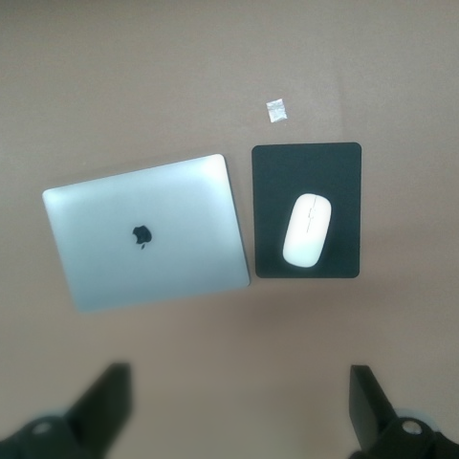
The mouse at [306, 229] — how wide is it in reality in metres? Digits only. 0.060
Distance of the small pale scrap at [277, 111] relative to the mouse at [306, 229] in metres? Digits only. 0.181
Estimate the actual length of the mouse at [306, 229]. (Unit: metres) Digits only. 0.114
